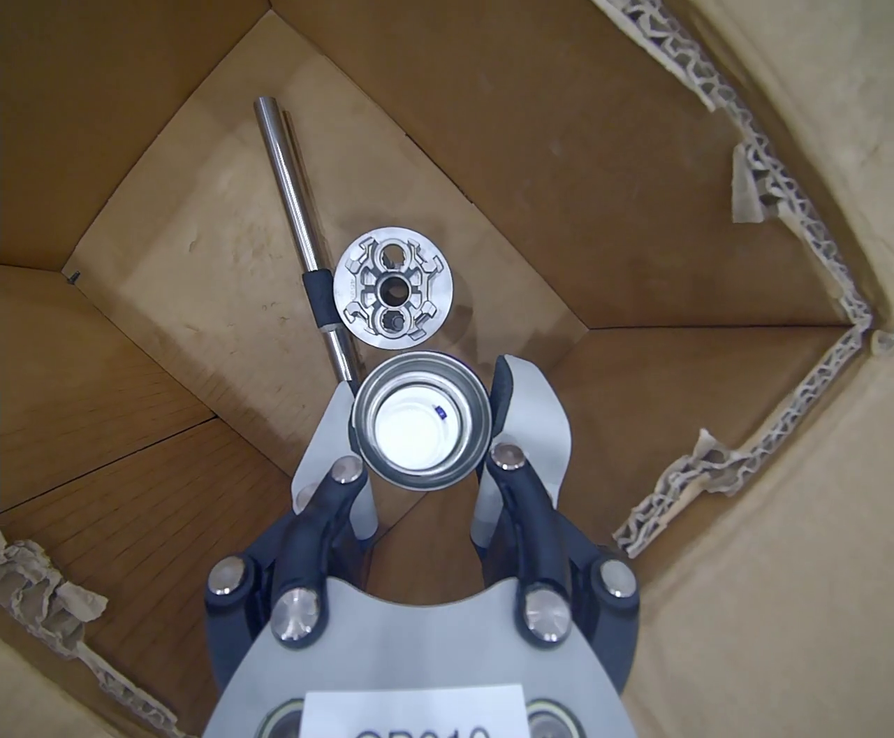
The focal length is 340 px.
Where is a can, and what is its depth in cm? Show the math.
Position in the image: (420, 416)
Edges: (354, 434), (490, 407)
Apparent span = sqrt((490 - 354)^2 + (434 - 407)^2) = 139 px
Physical span ≈ 3.8 cm
Depth = focal length * physical span / apparent span = 340 * 3.8 / 139 = 9.3 cm
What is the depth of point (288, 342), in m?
0.222
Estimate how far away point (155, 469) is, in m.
0.163
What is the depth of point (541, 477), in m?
0.082
